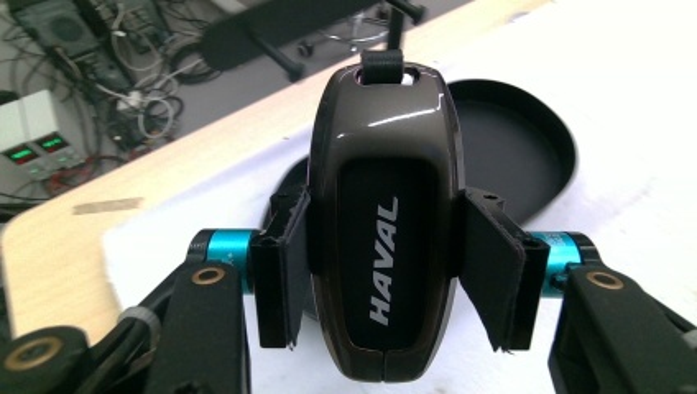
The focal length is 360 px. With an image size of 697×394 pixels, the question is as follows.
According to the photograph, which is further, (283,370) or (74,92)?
(74,92)

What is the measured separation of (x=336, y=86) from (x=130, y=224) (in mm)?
321

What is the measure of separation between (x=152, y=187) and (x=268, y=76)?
3.732ft

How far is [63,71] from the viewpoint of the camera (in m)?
1.212

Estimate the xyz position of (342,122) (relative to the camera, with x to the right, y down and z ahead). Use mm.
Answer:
(-1, -16, 78)

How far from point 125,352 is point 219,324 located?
0.057 feet

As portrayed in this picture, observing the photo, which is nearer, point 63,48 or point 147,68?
point 63,48

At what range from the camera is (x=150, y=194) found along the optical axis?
1.167 feet

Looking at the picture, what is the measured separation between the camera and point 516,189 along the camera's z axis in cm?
32.0

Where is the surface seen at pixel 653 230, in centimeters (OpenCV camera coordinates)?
(26.3, 3.0, 30.3)

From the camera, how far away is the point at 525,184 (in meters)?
0.322

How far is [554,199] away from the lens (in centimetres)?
29.9

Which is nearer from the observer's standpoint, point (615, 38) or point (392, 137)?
point (392, 137)

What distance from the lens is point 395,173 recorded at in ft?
0.263

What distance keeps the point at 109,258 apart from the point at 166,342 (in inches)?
12.74

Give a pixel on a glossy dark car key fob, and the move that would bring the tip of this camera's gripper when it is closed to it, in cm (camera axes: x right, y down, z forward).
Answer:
(382, 222), offset (-0.3, -0.1, -3.0)

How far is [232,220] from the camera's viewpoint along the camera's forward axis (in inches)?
12.69

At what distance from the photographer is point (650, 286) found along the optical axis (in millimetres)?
278
